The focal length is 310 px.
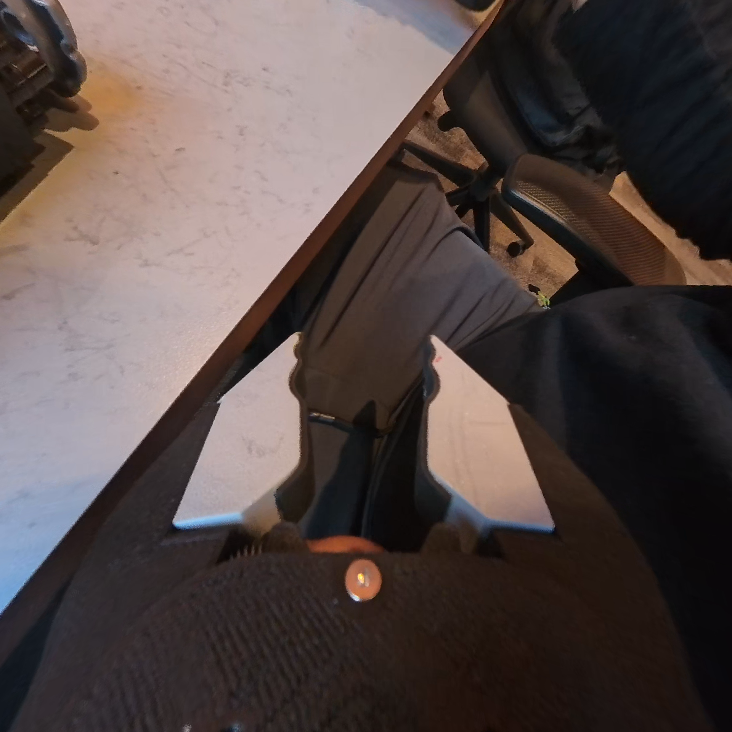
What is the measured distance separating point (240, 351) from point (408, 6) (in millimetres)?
290

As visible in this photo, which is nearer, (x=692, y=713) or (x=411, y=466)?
(x=692, y=713)

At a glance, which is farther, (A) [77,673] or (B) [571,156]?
(B) [571,156]

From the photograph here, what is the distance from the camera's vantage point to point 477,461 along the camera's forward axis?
2.91 inches

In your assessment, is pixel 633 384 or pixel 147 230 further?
pixel 633 384

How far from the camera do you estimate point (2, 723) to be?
79 millimetres

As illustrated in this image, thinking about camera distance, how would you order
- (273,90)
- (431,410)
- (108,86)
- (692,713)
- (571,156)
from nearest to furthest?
(692,713), (431,410), (108,86), (273,90), (571,156)

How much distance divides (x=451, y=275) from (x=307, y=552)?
0.823 feet

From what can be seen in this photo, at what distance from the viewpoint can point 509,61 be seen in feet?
2.219

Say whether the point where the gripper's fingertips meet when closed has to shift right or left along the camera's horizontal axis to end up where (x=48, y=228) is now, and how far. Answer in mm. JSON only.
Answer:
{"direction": "left", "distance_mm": 95}

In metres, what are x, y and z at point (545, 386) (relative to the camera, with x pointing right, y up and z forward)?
(0.101, -0.011, 0.173)

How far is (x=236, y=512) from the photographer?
0.063 metres

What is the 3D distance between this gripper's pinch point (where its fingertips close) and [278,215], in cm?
6.4

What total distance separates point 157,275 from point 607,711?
0.136 metres

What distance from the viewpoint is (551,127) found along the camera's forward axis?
27.19 inches

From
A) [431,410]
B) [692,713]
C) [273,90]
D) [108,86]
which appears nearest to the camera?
[692,713]

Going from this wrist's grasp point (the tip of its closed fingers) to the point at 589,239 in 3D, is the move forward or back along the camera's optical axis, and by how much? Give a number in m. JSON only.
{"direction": "forward", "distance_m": 0.124}

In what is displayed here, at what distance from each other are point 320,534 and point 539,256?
1.581m

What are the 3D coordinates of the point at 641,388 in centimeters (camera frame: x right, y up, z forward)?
(13.1, -1.1, 14.6)

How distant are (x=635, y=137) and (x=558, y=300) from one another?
0.153 meters

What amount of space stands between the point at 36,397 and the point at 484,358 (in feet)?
0.718

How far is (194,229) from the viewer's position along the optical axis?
109 mm

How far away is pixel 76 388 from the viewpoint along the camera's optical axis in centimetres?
8.2

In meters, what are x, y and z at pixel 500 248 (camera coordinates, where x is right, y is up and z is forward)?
(0.568, 0.496, 1.299)

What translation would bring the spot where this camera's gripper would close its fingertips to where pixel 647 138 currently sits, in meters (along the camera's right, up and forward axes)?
(0.216, 0.159, 0.083)

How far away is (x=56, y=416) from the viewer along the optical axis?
0.259 ft

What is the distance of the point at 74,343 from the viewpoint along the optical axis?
0.086m
